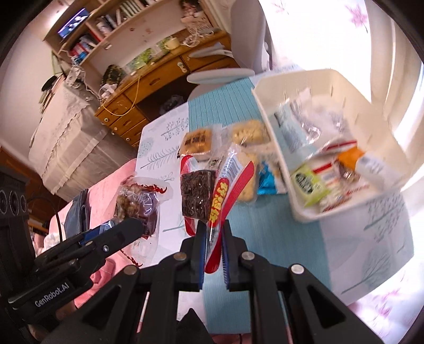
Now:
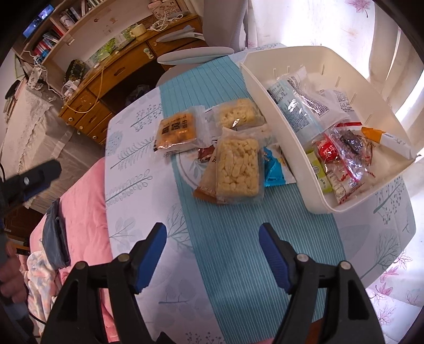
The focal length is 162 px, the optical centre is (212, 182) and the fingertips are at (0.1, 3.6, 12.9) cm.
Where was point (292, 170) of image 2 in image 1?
[285, 182]
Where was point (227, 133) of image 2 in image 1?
[235, 149]
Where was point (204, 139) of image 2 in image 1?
[217, 152]
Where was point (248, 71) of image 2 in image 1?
[256, 97]
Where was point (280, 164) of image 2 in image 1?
[273, 177]
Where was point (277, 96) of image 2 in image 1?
[281, 119]
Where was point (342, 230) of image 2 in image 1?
[328, 241]
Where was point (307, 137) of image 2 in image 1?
[302, 156]
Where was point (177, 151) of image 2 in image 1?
[196, 160]
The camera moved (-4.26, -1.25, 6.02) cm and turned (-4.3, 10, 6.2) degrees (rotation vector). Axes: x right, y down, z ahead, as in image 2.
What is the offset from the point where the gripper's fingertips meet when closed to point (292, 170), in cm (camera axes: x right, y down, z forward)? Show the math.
Same point in image 1: (285, 182)
Lens distortion: small
Corrected for the turn = (285, 182) rotated by (4.3, -10, -6.2) degrees = (252, 164)
Shift in x = 252 - 292 = -40 px
Pixels from centre = 252 - 212 = 40 px
Depth = (focal length * move right - pixels from centre * move ahead) / shift = (162 * (-4.26) - 40 * 6.02) / (-40) = (-690.12 - 240.8) / (-40) = -930.92 / (-40) = 23.3 cm
Right of the camera: about 12.6 cm
Down from the camera: about -1.9 cm
Offset = (right, down, depth) - fingertips = (12.6, -1.9, 23.3) - (0.1, 3.6, 12.9) = (12.5, -5.5, 10.4) cm
Between the fingers? no
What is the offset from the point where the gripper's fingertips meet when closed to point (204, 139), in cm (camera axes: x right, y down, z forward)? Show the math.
Same point in image 1: (217, 152)
Lens distortion: small
Corrected for the turn = (217, 152) rotated by (4.3, -10, -6.2) degrees = (184, 140)
Shift in x = 184 - 204 = -20 px
Pixels from centre = 184 - 212 = -28 px
Depth = (focal length * move right - pixels from centre * move ahead) / shift = (162 * (-4.26) - (-28) * 6.02) / (-20) = (-690.12 - (-168.56)) / (-20) = -521.56 / (-20) = 26.1 cm
Right of the camera: about -1.3 cm
Down from the camera: about -7.2 cm
Offset = (right, down, depth) - fingertips = (-1.3, -7.2, 26.1) - (0.1, 3.6, 12.9) = (-1.4, -10.8, 13.2) cm
Between the fingers? no
